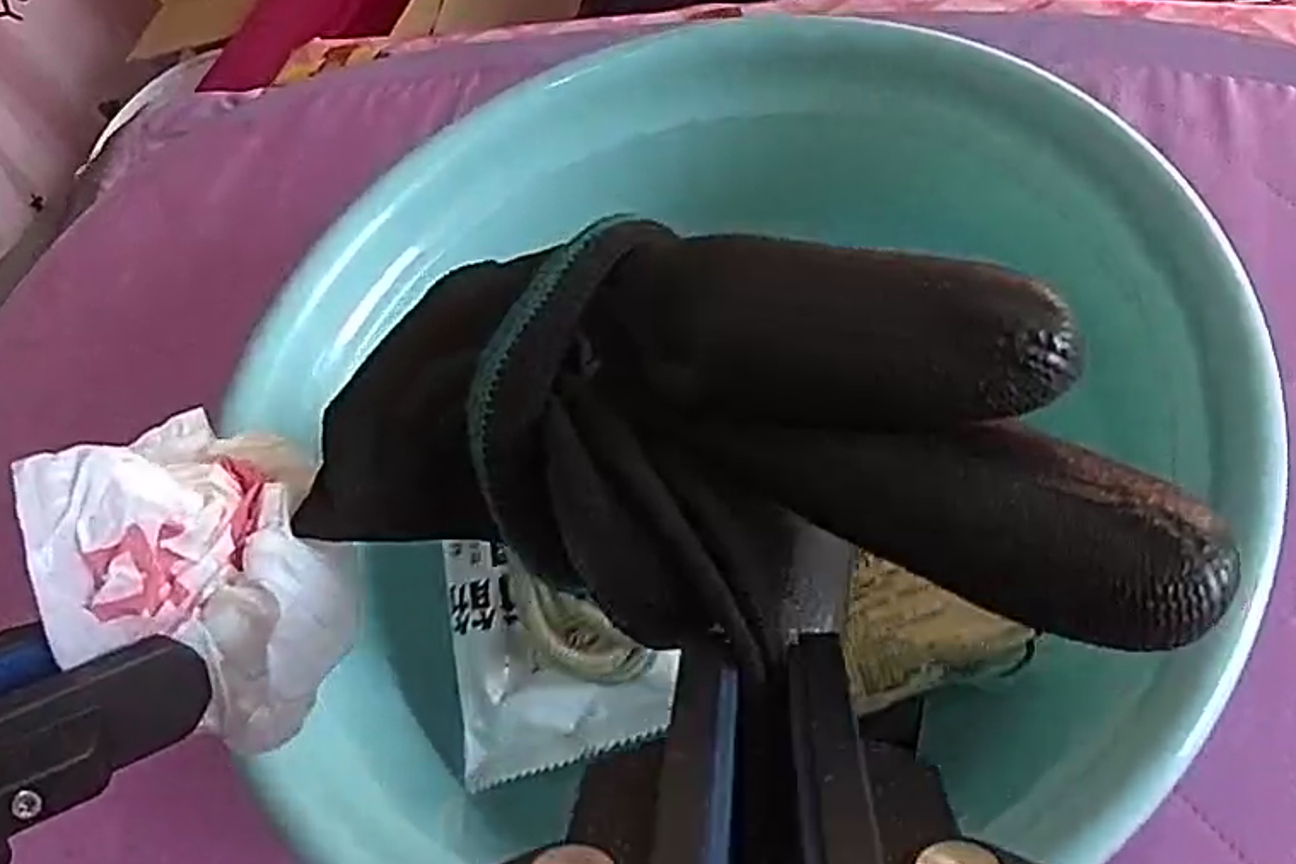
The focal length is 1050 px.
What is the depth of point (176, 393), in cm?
39.8
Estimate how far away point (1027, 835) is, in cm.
17.5
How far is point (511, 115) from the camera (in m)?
0.311
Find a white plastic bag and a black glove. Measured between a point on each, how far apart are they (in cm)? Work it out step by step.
White plastic bag: pixel (175, 530), depth ~ 14.8 cm
Black glove: pixel (620, 405), depth ~ 14.1 cm
Gap in the image plane ~ 7.7 cm
Depth gap = 14.8 - 14.1 = 0.7 cm
Total distance = sqrt(gap in the image plane**2 + depth gap**2) = sqrt(7.7**2 + 0.7**2) = 7.7 cm
